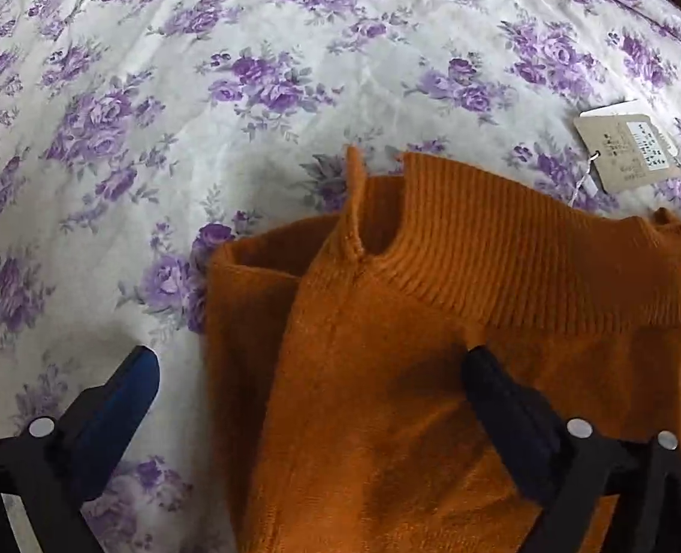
Input: Less than 30 cm from the camera: is that where the purple-flowered bed sheet near x=193, y=93 is? Reply YES or NO.
Output: YES
Input: Less than 30 cm from the camera: is that where pixel x=102, y=112 is? Reply YES or NO.
Output: YES
Input: Less than 40 cm from the camera: is that where pixel x=137, y=33 is? Reply YES or NO.
Output: YES
